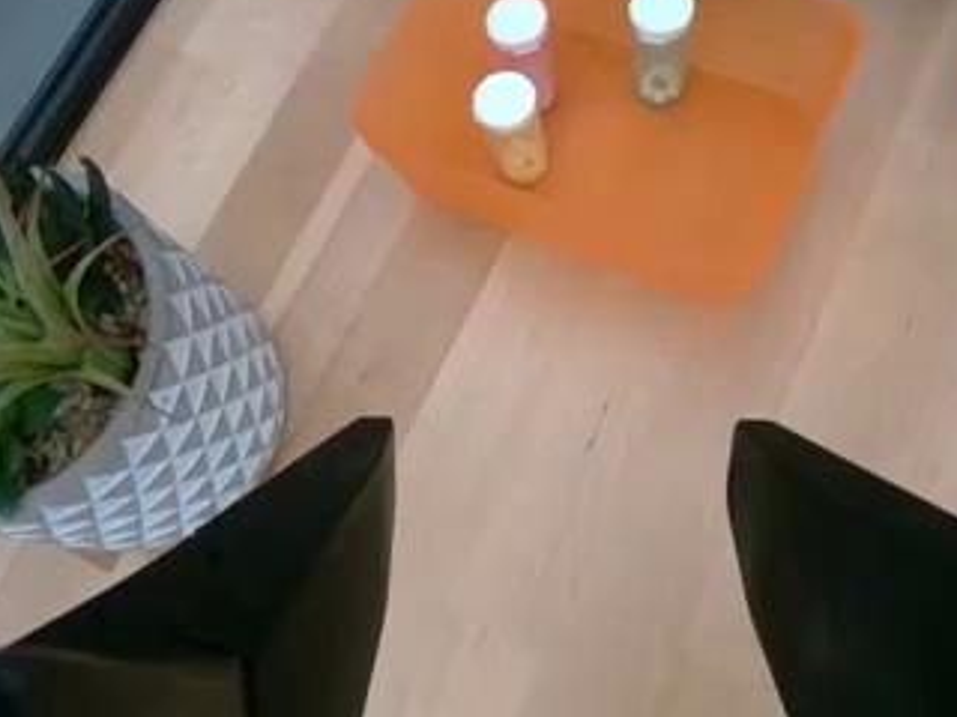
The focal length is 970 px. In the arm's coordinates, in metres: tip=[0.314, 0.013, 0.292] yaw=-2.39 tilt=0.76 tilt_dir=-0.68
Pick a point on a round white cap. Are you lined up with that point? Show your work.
Round white cap: pixel (518, 16)
Where the gripper would land if lowered straight down: (603, 652)
Gap right in the image ≈ -0.021 m
Gap up in the image ≈ 0.253 m
Image right, in the arm's axes = (cos(yaw), sin(yaw)) = (cos(-2.39), sin(-2.39)) = (-0.731, -0.683)
Image up, in the arm's axes = (-sin(yaw), cos(yaw)) = (0.683, -0.731)
Move = gap right · image right + gap up · image up = -0.021 · (-0.731, -0.683) + 0.253 · (0.683, -0.731) = (0.188, -0.171) m
Target = tip + move = (0.314, 0.013) + (0.188, -0.171) = (0.502, -0.158) m
Distance to move = √(0.188² + (-0.171)²) = 0.254 m
Lined up (within 0.02 m)? 0.254 ≥ 0.02, so no
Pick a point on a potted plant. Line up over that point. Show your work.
Potted plant: pixel (22, 348)
Where the gripper would land if lowered straight down: (603, 652)
Gap right in the image ≈ -0.170 m
Gap up in the image ≈ 0.081 m
Image right, in the arm's axes = (cos(yaw), sin(yaw)) = (cos(-2.39), sin(-2.39)) = (-0.731, -0.683)
Image up, in the arm's axes = (-sin(yaw), cos(yaw)) = (0.683, -0.731)
Move = gap right · image right + gap up · image up = -0.170 · (-0.731, -0.683) + 0.081 · (0.683, -0.731) = (0.180, 0.057) m
Target = tip + move = (0.314, 0.013) + (0.180, 0.057) = (0.494, 0.070) m
Distance to move = √(0.180² + 0.057²) = 0.189 m
Lined up before the move (within 0.02 m)? 0.189 ≥ 0.02, so no
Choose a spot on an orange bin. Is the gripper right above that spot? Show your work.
Orange bin: pixel (665, 198)
Where the gripper would land if lowered straight down: (603, 652)
Gap right in the image ≈ 0.039 m
Gap up in the image ≈ 0.196 m
Image right, in the arm's axes = (cos(yaw), sin(yaw)) = (cos(-2.39), sin(-2.39)) = (-0.731, -0.683)
Image up, in the arm's axes = (-sin(yaw), cos(yaw)) = (0.683, -0.731)
Move = gap right · image right + gap up · image up = 0.039 · (-0.731, -0.683) + 0.196 · (0.683, -0.731) = (0.105, -0.170) m
Target = tip + move = (0.314, 0.013) + (0.105, -0.170) = (0.419, -0.157) m
Distance to move = √(0.105² + (-0.170)²) = 0.200 m
Lined up (within 0.02 m)? 0.200 ≥ 0.02, so no
